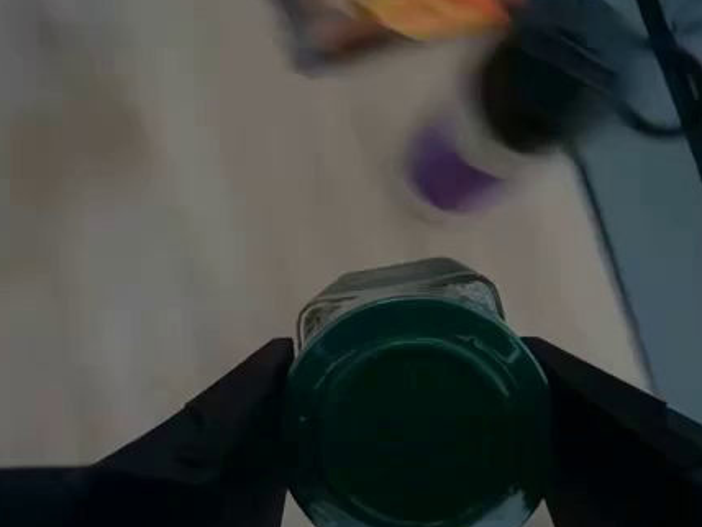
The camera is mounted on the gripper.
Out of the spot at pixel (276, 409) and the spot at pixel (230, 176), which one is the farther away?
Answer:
For the spot at pixel (276, 409) versus the spot at pixel (230, 176), the deeper object is the spot at pixel (230, 176).
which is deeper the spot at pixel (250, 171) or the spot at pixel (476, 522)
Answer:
Of the spot at pixel (250, 171) and the spot at pixel (476, 522), the camera is farther from the spot at pixel (250, 171).
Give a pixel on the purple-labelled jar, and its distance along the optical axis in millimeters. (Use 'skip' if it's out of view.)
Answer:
(458, 176), 198 millimeters
